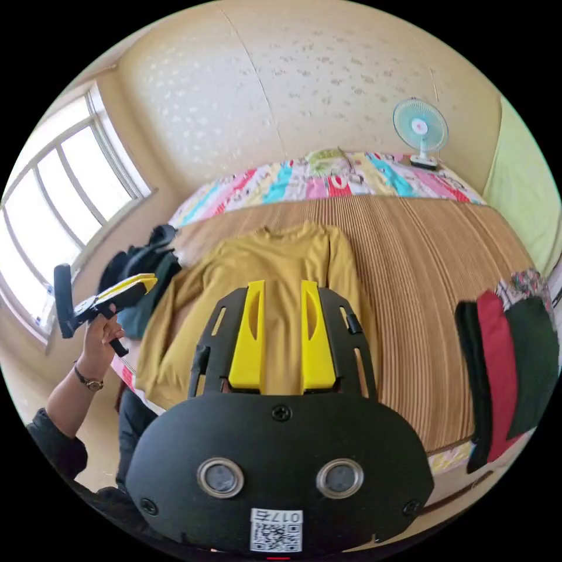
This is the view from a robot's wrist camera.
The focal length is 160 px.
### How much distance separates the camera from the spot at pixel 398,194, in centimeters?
60.8 centimeters

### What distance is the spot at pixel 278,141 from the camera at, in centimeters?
116.6 centimeters

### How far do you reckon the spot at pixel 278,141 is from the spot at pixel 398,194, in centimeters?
119.3 centimeters

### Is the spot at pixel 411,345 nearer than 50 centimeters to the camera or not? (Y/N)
Y

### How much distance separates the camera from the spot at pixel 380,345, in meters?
0.300 meters

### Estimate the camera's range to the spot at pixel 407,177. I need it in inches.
27.5 inches

